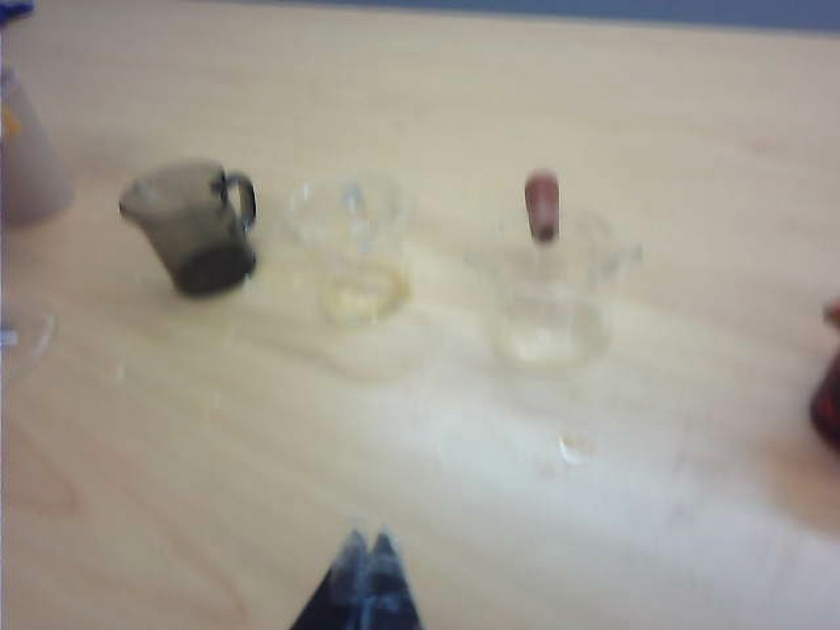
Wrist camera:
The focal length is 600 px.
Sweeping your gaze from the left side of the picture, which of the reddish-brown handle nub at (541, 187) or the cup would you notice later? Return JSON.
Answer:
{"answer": "the reddish-brown handle nub"}
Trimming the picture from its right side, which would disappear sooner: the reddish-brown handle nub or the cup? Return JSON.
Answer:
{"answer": "the reddish-brown handle nub"}
